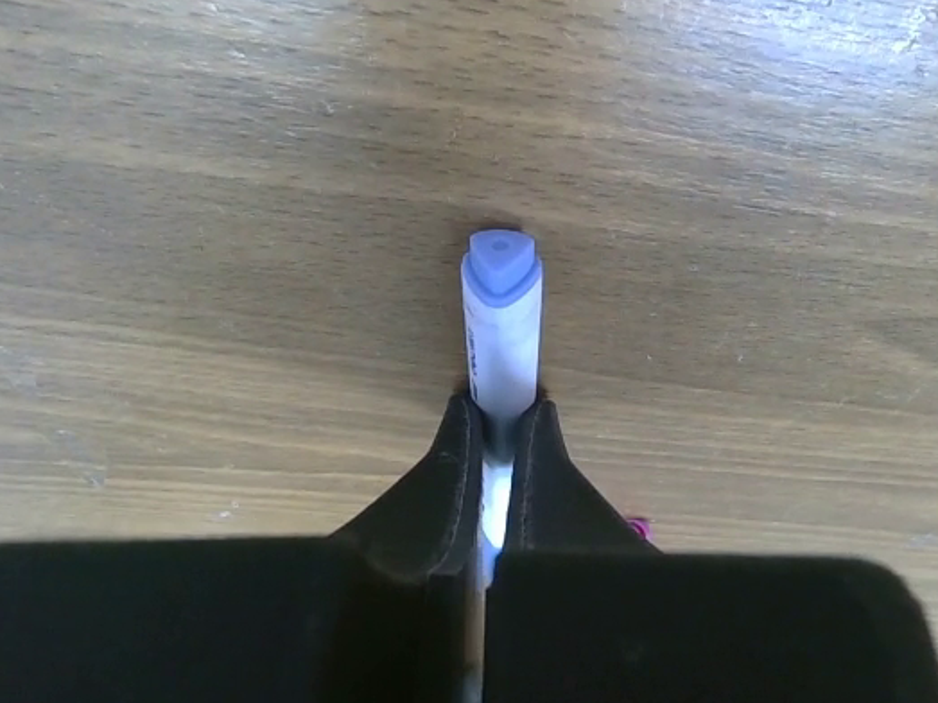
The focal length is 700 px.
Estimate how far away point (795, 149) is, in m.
0.105
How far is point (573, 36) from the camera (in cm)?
9.1
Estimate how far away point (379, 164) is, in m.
0.105
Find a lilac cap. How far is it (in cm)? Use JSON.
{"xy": [501, 264], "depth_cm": 11.1}
